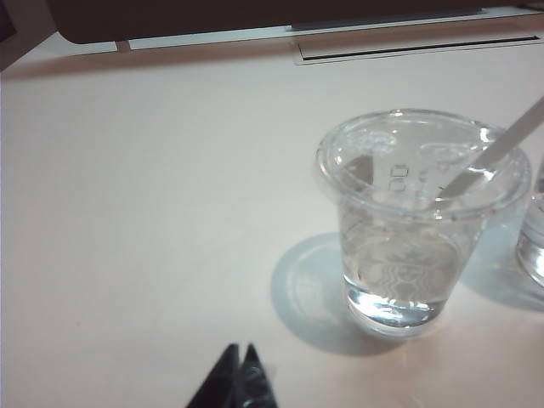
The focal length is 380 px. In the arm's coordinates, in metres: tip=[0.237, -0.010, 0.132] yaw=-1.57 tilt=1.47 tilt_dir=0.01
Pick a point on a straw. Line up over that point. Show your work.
Straw: at (501, 149)
Where the gripper would land: below the picture
Offset right in the picture ≈ 0.103 m
Offset up in the picture ≈ 0.095 m
Picture right, in the arm's axes = (cos(yaw), sin(yaw)) = (cos(-1.57), sin(-1.57)) = (0.001, -1.000)
Picture up, in the arm's axes = (-sin(yaw), cos(yaw)) = (1.000, 0.001)
Move = offset right * picture right + offset up * picture up = 0.103 * (0.001, -1.000) + 0.095 * (1.000, 0.001) = (0.095, -0.103) m
Target = tip + move = (0.237, -0.010) + (0.095, -0.103) = (0.332, -0.113) m
Length of the move = sqrt(0.095^2 + (-0.103)^2) = 0.140 m
Lined up to begin with (within 0.02 m)? 0.140 >= 0.02, so no
